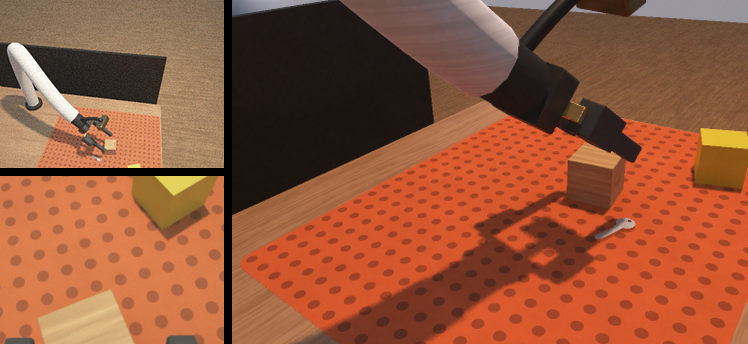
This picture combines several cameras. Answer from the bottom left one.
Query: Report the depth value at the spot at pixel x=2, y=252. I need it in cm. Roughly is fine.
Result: 23 centimeters
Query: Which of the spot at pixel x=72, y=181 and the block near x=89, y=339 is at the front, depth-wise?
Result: the block near x=89, y=339
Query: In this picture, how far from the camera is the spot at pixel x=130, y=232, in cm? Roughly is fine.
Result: 23 centimeters
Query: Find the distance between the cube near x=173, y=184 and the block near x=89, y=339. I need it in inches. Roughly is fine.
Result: 5 inches
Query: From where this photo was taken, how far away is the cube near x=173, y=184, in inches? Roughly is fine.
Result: 8 inches
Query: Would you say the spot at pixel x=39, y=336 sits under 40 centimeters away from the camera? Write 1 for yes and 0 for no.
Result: 1
